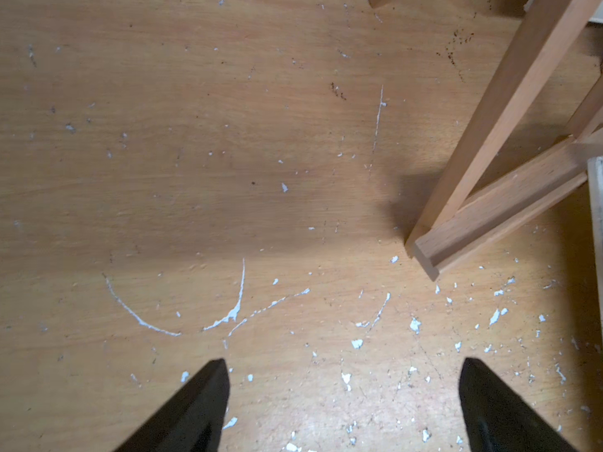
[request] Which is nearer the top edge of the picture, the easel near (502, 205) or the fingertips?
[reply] the easel near (502, 205)
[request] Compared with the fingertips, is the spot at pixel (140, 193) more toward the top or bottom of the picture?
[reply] top
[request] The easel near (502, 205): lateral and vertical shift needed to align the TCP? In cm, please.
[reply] 12.4 cm to the right, 0.0 cm up
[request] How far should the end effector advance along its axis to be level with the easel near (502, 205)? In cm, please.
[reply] about 12.8 cm
